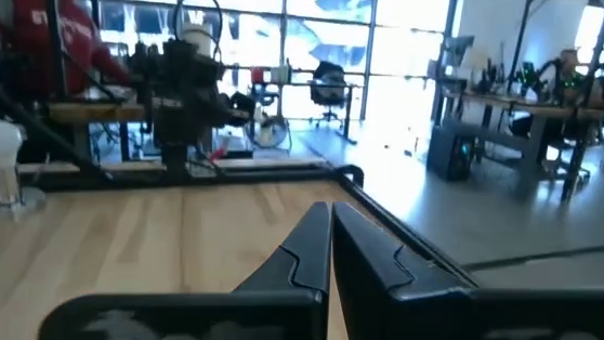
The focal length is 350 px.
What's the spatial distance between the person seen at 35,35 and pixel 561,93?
3.93 m
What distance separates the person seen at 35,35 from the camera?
1.54 m
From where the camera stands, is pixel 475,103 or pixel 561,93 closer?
Pixel 561,93
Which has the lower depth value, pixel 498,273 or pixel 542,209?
Pixel 498,273
